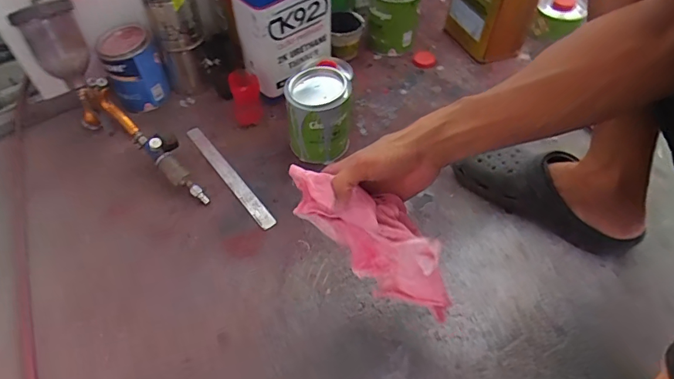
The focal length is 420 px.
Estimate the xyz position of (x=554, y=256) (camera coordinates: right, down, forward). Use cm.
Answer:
(31.3, 9.7, 65.3)

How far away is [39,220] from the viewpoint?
0.68 meters

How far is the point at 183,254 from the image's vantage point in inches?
25.77

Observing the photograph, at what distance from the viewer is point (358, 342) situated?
1.875 feet

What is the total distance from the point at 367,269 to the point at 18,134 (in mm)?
765

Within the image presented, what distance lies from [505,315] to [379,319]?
0.550 feet

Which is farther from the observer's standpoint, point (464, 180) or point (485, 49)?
point (485, 49)

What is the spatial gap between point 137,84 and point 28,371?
0.53 m

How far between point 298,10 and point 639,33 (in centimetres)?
53.6

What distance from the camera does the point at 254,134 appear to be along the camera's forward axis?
82.3cm

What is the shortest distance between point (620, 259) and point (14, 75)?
1.32m

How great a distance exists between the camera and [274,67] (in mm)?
804

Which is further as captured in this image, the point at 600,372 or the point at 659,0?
the point at 600,372

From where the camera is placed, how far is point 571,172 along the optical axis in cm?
62.9

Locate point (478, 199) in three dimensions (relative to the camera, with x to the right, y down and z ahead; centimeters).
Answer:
(23.2, 1.6, 72.9)

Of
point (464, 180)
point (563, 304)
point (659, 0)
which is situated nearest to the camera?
point (659, 0)

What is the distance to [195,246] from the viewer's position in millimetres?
663

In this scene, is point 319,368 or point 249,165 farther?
point 249,165

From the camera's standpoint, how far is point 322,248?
2.147ft

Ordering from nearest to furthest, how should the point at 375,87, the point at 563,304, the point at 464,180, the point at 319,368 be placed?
1. the point at 319,368
2. the point at 563,304
3. the point at 464,180
4. the point at 375,87

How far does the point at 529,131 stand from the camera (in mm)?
438

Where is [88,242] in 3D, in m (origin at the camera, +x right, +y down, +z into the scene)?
(-0.408, 0.087, 0.664)

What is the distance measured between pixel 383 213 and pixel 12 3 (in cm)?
73.7
